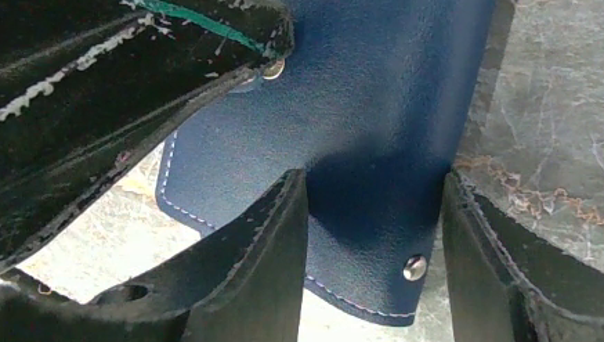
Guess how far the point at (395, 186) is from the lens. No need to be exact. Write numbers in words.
One hundred forty-two millimetres.
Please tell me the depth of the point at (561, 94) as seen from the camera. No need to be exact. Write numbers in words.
One hundred thirty-six millimetres.
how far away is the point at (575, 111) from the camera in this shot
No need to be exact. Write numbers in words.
One hundred thirty-five millimetres.
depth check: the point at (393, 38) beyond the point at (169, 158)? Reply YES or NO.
NO.
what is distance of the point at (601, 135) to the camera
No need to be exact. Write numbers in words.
One hundred thirty-three millimetres.
